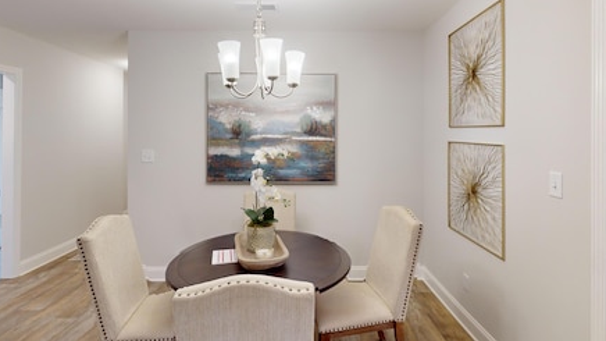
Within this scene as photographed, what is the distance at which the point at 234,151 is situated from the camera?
3.84 meters

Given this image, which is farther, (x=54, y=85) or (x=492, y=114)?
(x=54, y=85)

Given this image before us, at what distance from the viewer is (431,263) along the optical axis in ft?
12.1

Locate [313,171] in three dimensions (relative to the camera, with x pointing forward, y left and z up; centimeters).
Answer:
(384, -10, -1)

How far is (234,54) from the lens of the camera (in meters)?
2.08

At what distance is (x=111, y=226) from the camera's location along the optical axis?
84.6 inches

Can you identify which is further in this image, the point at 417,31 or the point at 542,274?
the point at 417,31

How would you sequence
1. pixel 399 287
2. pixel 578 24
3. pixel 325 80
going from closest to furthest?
pixel 578 24
pixel 399 287
pixel 325 80

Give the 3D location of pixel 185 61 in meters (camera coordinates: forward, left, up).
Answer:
(3.82, 1.12, 1.03)

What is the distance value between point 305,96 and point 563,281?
258 centimetres

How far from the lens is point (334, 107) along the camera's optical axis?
150 inches

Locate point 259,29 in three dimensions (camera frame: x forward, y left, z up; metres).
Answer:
(2.26, 0.25, 0.79)

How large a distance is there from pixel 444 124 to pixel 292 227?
1525 millimetres

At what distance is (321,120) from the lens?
381 centimetres

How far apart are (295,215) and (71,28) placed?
269 centimetres

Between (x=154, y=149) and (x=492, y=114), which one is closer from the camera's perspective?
(x=492, y=114)

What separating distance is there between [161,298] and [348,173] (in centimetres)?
212

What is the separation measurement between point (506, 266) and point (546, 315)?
0.39 m

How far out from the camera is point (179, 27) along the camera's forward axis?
12.0 ft

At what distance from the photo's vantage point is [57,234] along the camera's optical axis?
4.56m

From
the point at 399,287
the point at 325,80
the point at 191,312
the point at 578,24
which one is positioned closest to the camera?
the point at 191,312

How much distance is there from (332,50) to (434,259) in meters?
2.15

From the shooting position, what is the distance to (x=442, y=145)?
11.0 feet
